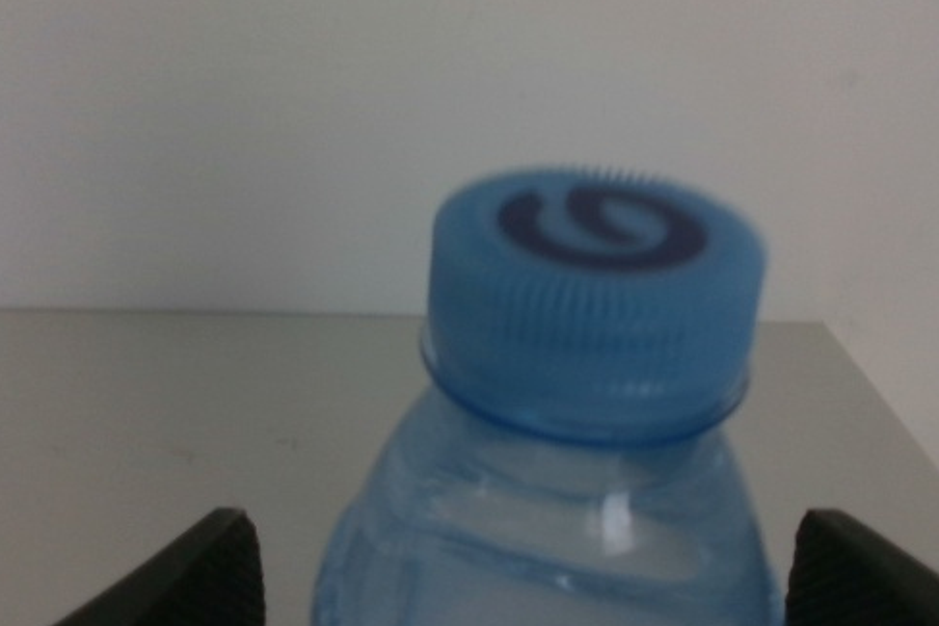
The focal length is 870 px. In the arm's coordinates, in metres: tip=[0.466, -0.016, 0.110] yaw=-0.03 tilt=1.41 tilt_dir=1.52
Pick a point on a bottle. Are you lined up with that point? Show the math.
Bottle: at (589, 374)
Spot straight below the gripper: below the image
Offset right in the image ≈ 0.040 m
Offset up in the image ≈ 0.191 m
Image right, in the arm's axes = (cos(yaw), sin(yaw)) = (cos(-0.03), sin(-0.03)) = (1.000, -0.030)
Image up, in the arm's axes = (-sin(yaw), cos(yaw)) = (0.030, 1.000)
Move = offset right × image right + offset up × image up = 0.040 × (1.000, -0.030) + 0.191 × (0.030, 1.000) = (0.046, 0.190) m
Goal = tip + move = (0.466, -0.016) + (0.046, 0.190) = (0.512, 0.174) m
Distance to move = √(0.046² + 0.190²) = 0.195 m
Lined up (within 0.02 m)? 0.195 ≥ 0.02, so no
